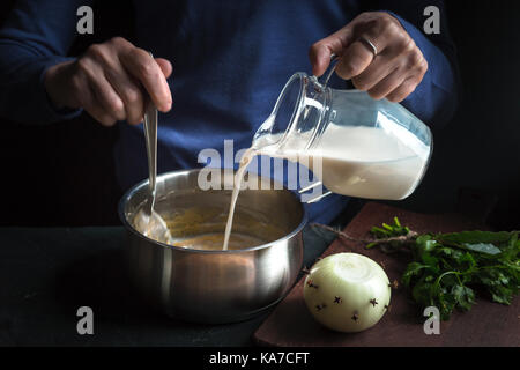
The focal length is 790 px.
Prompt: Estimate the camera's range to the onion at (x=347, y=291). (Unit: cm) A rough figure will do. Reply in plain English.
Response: Approximately 72 cm.

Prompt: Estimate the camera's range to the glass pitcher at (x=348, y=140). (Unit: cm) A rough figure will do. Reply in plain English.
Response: Approximately 76 cm.

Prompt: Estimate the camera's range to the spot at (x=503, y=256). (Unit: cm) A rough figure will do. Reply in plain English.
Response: Approximately 79 cm.

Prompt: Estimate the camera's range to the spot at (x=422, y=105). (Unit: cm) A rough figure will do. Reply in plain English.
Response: Approximately 88 cm.

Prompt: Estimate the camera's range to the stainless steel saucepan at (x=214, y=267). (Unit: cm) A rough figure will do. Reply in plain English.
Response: Approximately 70 cm.

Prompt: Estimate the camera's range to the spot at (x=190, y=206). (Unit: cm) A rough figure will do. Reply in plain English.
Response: Approximately 89 cm.

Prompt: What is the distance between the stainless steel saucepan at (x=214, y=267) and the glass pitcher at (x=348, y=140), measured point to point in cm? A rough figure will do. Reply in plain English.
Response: Around 18 cm, point to point.

